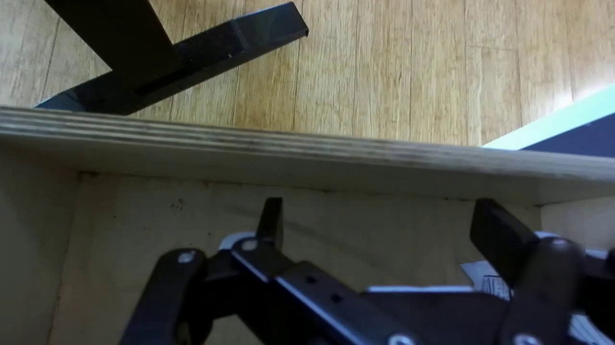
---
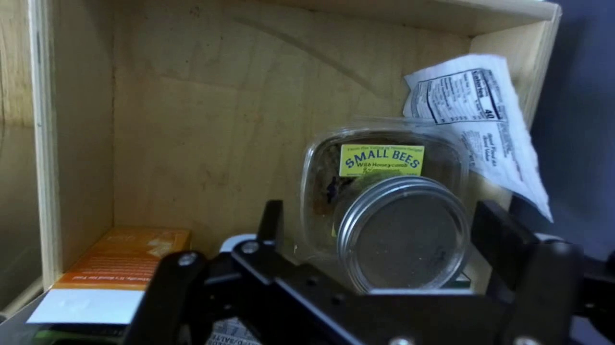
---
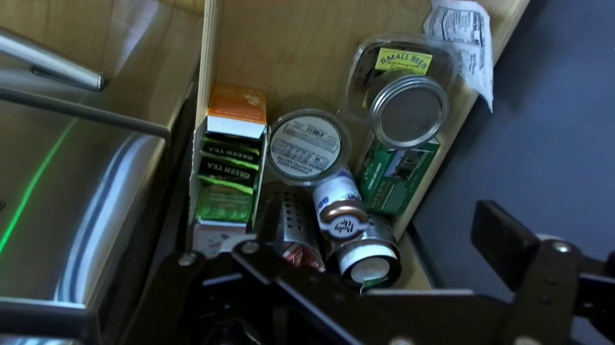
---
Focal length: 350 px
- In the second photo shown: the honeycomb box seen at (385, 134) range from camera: 0.274 meters.
